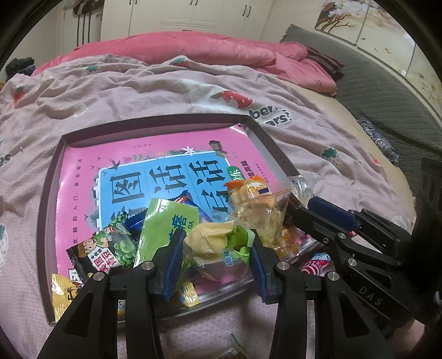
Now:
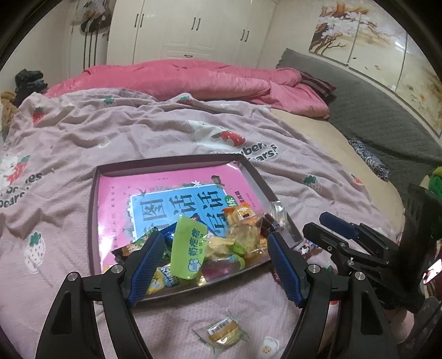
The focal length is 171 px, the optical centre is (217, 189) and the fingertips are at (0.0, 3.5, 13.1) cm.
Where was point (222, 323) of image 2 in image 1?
[224, 355]
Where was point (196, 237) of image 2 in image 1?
[181, 227]
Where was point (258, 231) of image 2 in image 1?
[281, 218]
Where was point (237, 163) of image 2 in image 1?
[243, 127]
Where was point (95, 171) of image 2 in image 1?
[60, 141]
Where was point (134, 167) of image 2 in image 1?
[107, 132]
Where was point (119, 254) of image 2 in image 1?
[75, 253]
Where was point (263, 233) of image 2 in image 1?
[285, 222]
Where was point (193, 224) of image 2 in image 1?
[175, 209]
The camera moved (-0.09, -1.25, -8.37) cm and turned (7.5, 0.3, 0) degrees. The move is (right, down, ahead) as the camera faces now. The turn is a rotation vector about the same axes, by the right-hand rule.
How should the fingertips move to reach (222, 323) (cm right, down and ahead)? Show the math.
Match in image 1: (224, 355)
Lens distortion: too large to triangulate
Depth by eye ≈ 15.1 cm
Right of the camera ≈ 0.6 cm
Down from the camera ≈ 15.3 cm
From the fingertips = (right, down, depth) − fingertips = (0.6, 15.3, 15.1) − (0.0, 3.5, 13.1) = (0.6, 11.8, 2.0) cm
Would the fingertips close on that exact spot? no
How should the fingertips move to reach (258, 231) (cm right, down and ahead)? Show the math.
Match in image 1: (281, 218)
Lens distortion: small
Without the rotation = (281, 218) rotated by (-7.5, -0.3, 0) degrees = (282, 242)
Disparity in x = 282 − 258 = 24 px
Pixels from centre = 282 − 217 = 65 px
Depth = (focal length × move right − pixels from centre × move ahead) / disparity = (171 × (-0.09) − 65 × (-8.37)) / 24 = (-15.39 − (-544.05)) / 24 = 528.66 / 24 = 22.0 cm
Right of the camera ≈ 5.5 cm
Down from the camera ≈ 5.7 cm
From the fingertips = (right, down, depth) − fingertips = (5.5, 5.7, 22.0) − (0.0, 3.5, 13.1) = (5.5, 2.2, 8.9) cm
Would the fingertips close on that exact spot? no
